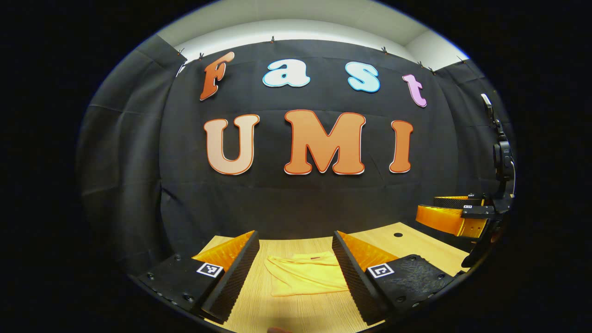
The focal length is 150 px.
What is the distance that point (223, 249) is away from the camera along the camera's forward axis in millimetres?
90

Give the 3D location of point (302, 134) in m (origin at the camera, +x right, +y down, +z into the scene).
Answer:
(0.029, -0.178, 0.636)

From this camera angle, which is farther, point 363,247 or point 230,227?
point 230,227

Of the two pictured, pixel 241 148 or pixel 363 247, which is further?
pixel 241 148

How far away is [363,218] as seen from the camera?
72.0 centimetres

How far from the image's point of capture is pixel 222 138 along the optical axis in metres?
0.637

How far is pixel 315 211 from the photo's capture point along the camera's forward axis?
27.42 inches

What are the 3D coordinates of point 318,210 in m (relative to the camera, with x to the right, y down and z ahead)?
(0.111, 0.222, 0.696)

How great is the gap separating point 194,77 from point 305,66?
0.692m

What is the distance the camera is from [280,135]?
640 millimetres

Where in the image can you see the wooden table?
[416, 240]

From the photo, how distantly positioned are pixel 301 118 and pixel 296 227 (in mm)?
598

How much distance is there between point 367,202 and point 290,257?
1.627 feet

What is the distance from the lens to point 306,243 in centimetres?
65.8

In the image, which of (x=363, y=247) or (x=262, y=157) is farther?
(x=262, y=157)

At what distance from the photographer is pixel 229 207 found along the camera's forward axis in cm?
67.8

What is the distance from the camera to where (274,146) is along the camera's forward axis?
64.6cm

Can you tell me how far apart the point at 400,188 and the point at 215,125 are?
1.049 metres
